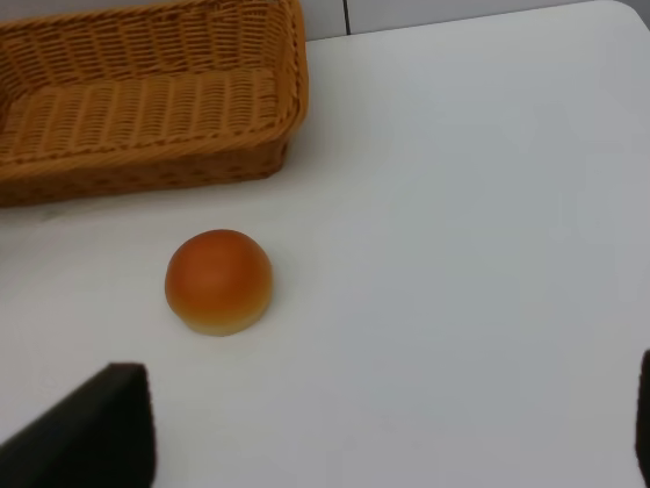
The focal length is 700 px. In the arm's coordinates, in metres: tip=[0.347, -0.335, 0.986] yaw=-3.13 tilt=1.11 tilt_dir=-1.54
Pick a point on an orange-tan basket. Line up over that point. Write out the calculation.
Orange-tan basket: at (151, 157)
Where the gripper would land: below the picture
Error right in the picture: about -0.163 m
Error up in the picture: about 0.288 m
Picture right, in the arm's axes = (cos(yaw), sin(yaw)) = (cos(-3.13), sin(-3.13)) = (-1.000, -0.012)
Picture up, in the arm's axes = (-sin(yaw), cos(yaw)) = (0.012, -1.000)
Move = error right * picture right + error up * picture up = -0.163 * (-1.000, -0.012) + 0.288 * (0.012, -1.000) = (0.166, -0.286) m
New position = tip + move = (0.347, -0.335) + (0.166, -0.286) = (0.513, -0.621) m
Distance to move = sqrt(0.166^2 + (-0.286)^2) = 0.331 m
Lined up before moving (within 0.02 m)? 0.331 >= 0.02, so no
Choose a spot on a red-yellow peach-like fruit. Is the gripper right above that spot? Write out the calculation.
Red-yellow peach-like fruit: at (218, 281)
Where the gripper would land: below the picture
Error right in the picture: about -0.106 m
Error up in the picture: about 0.191 m
Picture right, in the arm's axes = (cos(yaw), sin(yaw)) = (cos(-3.13), sin(-3.13)) = (-1.000, -0.012)
Picture up, in the arm's axes = (-sin(yaw), cos(yaw)) = (0.012, -1.000)
Move = error right * picture right + error up * picture up = -0.106 * (-1.000, -0.012) + 0.191 * (0.012, -1.000) = (0.108, -0.190) m
New position = tip + move = (0.347, -0.335) + (0.108, -0.190) = (0.455, -0.525) m
Distance to move = sqrt(0.108^2 + (-0.190)^2) = 0.219 m
Lined up (within 0.02 m)? 0.219 >= 0.02, so no
